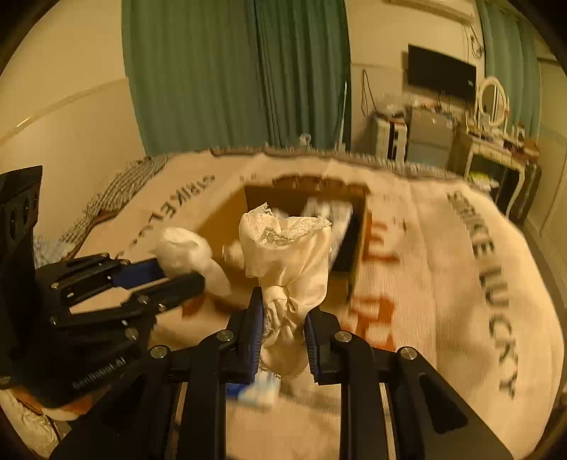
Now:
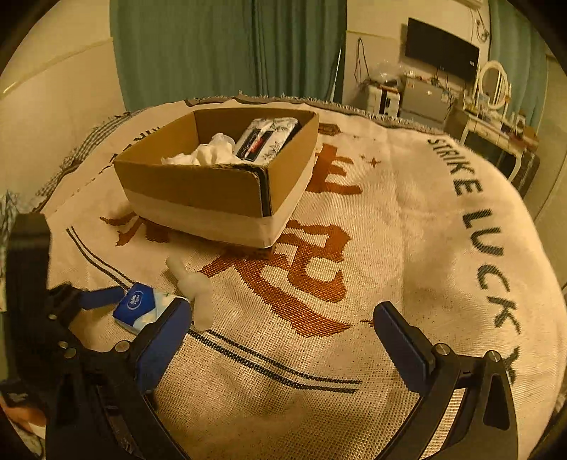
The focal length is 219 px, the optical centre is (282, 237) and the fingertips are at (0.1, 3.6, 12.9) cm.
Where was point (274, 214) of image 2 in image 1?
[350, 301]
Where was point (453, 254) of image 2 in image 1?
[471, 309]
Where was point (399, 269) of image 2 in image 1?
[432, 326]
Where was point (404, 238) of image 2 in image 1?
[435, 299]
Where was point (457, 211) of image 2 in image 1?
[475, 271]
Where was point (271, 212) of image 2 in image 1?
[349, 300]
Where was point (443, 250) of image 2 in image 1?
[464, 306]
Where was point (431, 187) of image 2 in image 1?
[454, 250]
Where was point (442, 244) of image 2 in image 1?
[463, 301]
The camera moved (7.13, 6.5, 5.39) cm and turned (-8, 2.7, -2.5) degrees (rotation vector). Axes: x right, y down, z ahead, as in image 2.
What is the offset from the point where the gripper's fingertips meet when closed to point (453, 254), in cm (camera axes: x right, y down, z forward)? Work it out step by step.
Same point in image 1: (471, 309)
Lens distortion: too large to triangulate
Depth ≈ 17.3 cm
Right of the camera ≈ 17.5 cm
Down from the camera ≈ 1.8 cm
From the fingertips = (right, down, depth) - fingertips = (17.5, 1.8, 17.3) - (0.1, 3.6, 12.9) = (17.4, -1.8, 4.4) cm
Would closing now pinch that exact spot? no
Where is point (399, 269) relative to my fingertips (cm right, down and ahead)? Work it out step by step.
Same point in image 1: (432, 326)
Lens distortion: too large to triangulate
Depth ≈ 21.1 cm
Right of the camera ≈ 12.6 cm
Down from the camera ≈ 3.5 cm
From the fingertips = (right, down, depth) - fingertips = (12.6, 3.5, 21.1) - (0.1, 3.6, 12.9) = (12.5, -0.1, 8.2) cm
Would closing now pinch that exact spot? no
